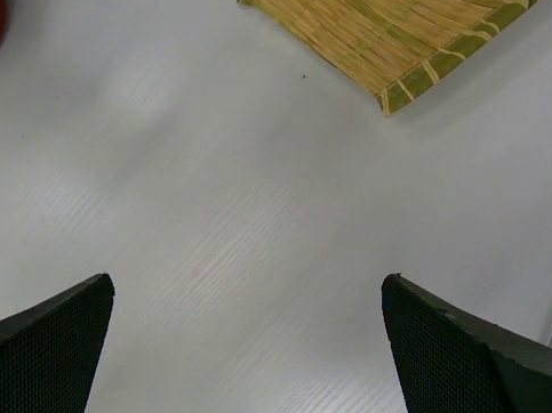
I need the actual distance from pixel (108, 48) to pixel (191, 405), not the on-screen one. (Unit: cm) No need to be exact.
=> 27 centimetres
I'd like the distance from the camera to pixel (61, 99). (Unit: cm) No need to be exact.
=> 34 centimetres
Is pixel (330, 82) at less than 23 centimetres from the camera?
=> no
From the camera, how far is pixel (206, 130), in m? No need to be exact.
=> 0.31 metres
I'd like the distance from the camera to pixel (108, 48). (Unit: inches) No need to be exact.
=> 13 inches
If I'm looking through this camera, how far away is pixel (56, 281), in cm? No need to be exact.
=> 32 centimetres
